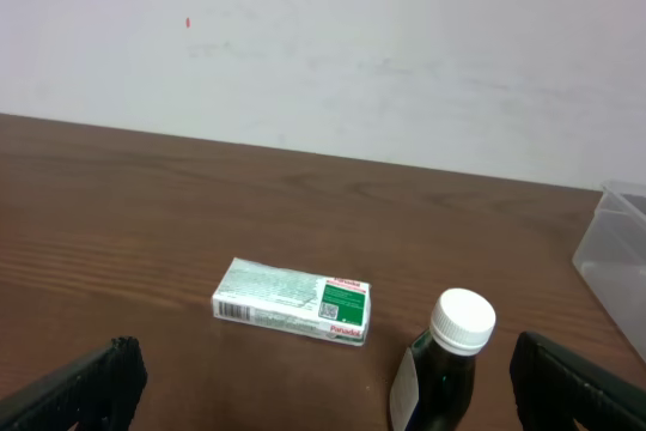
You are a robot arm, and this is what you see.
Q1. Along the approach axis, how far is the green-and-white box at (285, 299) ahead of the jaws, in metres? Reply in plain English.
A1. For the fingertips to be even with the green-and-white box at (285, 299), the arm must advance 0.174 m.

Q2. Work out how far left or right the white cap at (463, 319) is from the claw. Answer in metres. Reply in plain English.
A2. The lateral offset of the white cap at (463, 319) from the gripper fingertips is 0.073 m to the right.

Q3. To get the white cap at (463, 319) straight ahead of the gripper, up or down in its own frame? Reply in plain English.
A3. In the gripper's own frame, the vertical direction toward the white cap at (463, 319) is down.

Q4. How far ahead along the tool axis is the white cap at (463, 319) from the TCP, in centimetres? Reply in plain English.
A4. Moving straight along its axis, the tool tip reaches the level of the white cap at (463, 319) after 8.2 cm.

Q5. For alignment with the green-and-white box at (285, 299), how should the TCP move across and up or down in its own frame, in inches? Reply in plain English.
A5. Aligning the claw with the green-and-white box at (285, 299) in gripper coordinates takes 1.0 in to the left and 4.8 in down.

